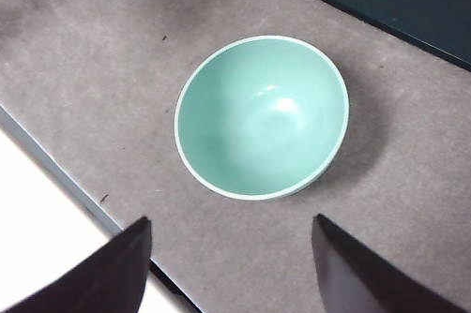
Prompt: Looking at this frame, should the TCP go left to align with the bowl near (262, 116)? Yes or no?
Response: no

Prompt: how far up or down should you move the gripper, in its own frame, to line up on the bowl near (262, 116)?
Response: down by 1.6 in

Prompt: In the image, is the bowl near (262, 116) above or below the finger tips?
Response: above

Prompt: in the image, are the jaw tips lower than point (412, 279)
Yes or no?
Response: no

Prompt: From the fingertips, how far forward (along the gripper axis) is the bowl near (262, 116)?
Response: 8.4 in

